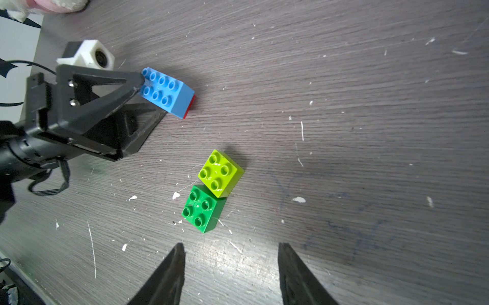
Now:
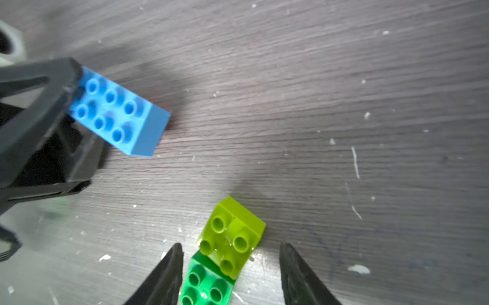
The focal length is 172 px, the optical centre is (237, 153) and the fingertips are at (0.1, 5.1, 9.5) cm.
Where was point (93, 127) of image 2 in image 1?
[152, 98]
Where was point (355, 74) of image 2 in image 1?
[306, 78]
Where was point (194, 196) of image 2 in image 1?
[201, 153]
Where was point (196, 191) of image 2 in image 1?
[203, 149]
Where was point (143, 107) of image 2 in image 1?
[178, 84]
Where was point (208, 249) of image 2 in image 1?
[204, 176]
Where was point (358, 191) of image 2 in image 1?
[302, 149]
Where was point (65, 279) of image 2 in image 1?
[100, 214]
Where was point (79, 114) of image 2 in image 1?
[145, 92]
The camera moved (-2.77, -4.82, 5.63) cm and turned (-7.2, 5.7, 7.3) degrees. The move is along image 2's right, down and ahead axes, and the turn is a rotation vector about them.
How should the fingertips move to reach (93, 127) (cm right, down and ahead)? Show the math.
Match in image 1: (152, 98)
Lens distortion: small, but non-square pixels can throw off triangulation
Depth ≈ 10.1 cm
Right of the camera = (x − centre x) × depth ÷ focal length = (93 − 237) × 10.1 ÷ 172 = -8.5 cm
Down from the camera = (y − centre y) × depth ÷ focal length = (127 − 153) × 10.1 ÷ 172 = -1.5 cm
Offset = (right, down, depth) − fingertips = (-8.5, -1.5, 10.1) − (0.1, 5.1, 9.5) = (-8.6, -6.6, 0.6) cm
Between the fingers? no
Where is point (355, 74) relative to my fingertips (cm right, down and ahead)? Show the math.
Match in image 1: (306, 78)
Lens distortion: small
Without the rotation = (306, 78) rotated by (7.2, -5.7, -7.3) degrees = (279, 46)
Shift in x = 279 − 355 = -76 px
Pixels from centre = 279 − 237 = 42 px
Depth = (focal length × move right − pixels from centre × move ahead) ÷ shift = (172 × (-2.77) − 42 × 5.63) ÷ (-76) = (-476.44 − 236.46) ÷ (-76) = -712.9 ÷ (-76) = 9.4 cm
Right of the camera ≈ 6.5 cm
Down from the camera ≈ -4.1 cm
Offset = (right, down, depth) − fingertips = (6.5, -4.1, 9.4) − (0.1, 5.1, 9.5) = (6.4, -9.2, -0.1) cm
Between the fingers? no
